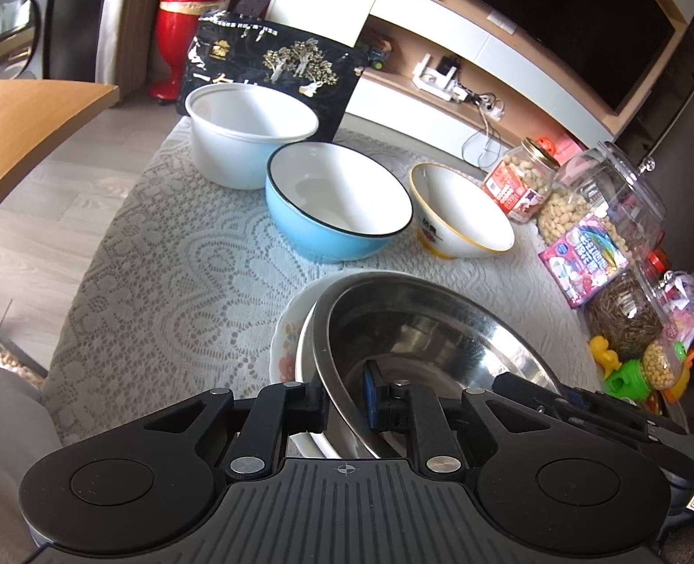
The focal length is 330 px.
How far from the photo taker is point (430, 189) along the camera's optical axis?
16.38 inches

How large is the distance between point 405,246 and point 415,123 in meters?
1.541

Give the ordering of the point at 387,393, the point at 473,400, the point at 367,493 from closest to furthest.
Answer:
the point at 367,493, the point at 473,400, the point at 387,393

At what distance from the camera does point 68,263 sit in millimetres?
589

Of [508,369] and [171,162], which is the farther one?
[171,162]

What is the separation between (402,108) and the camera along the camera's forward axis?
5.214 ft

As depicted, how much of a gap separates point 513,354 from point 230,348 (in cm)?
20.7

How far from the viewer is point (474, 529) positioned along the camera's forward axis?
40 mm

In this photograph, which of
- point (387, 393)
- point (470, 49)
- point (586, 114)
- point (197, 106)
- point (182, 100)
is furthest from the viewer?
point (586, 114)

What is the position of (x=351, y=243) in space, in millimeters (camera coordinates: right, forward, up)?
(4, 263, 31)

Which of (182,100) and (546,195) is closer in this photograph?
(182,100)

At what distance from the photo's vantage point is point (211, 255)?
27.9 cm

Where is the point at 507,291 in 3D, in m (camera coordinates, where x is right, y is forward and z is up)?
(0.222, 0.423, -0.013)

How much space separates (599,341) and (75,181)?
52.35 inches

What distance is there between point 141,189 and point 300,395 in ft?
1.006

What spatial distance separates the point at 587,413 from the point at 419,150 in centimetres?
173.0

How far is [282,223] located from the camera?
270 mm

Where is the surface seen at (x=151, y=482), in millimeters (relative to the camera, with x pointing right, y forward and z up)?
(-38, 47, -39)

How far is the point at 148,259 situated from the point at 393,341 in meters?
0.211

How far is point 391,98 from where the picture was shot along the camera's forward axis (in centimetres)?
154.8

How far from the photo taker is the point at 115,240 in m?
0.245

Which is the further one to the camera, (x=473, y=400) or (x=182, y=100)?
(x=182, y=100)

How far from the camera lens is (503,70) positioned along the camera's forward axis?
1.359 metres
